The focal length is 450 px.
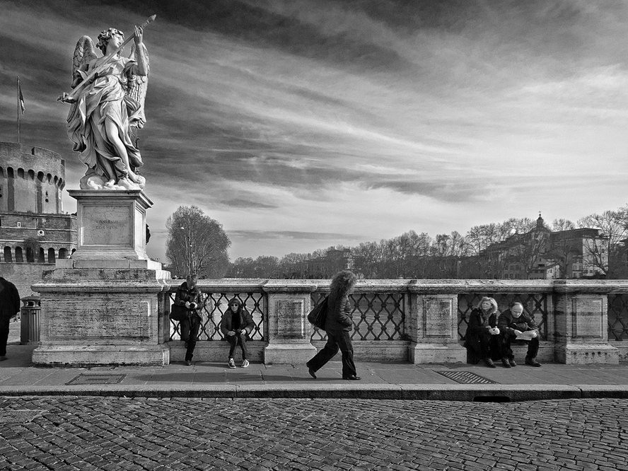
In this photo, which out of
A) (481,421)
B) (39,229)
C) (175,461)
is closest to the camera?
(175,461)

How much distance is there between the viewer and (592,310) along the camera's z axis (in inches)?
289

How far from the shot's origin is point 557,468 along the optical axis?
3388mm

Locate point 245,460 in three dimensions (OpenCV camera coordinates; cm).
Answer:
(-54, 176, 353)

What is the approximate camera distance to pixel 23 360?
703 cm

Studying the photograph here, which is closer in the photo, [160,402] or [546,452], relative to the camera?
[546,452]

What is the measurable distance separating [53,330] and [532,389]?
6569 mm

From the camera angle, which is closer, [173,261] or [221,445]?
[221,445]

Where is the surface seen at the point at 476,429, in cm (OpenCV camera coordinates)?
(152, 182, 425)

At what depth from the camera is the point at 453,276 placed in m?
75.4

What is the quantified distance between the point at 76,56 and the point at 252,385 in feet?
19.3

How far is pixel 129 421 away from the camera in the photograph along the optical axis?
4383 millimetres

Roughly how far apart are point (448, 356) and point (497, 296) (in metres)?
2.35

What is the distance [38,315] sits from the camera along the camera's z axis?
32.1 ft

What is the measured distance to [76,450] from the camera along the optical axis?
3.65 metres

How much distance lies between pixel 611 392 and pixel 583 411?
100 cm

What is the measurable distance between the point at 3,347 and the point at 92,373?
6.99ft

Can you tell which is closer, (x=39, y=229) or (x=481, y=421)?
(x=481, y=421)

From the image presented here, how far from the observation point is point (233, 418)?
4517 mm

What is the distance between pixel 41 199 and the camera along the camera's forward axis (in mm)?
71329

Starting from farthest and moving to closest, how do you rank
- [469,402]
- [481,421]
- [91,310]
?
1. [91,310]
2. [469,402]
3. [481,421]

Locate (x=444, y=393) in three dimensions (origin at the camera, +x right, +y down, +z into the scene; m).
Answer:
(1.56, 1.90, 5.43)

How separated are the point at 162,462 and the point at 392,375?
352 centimetres
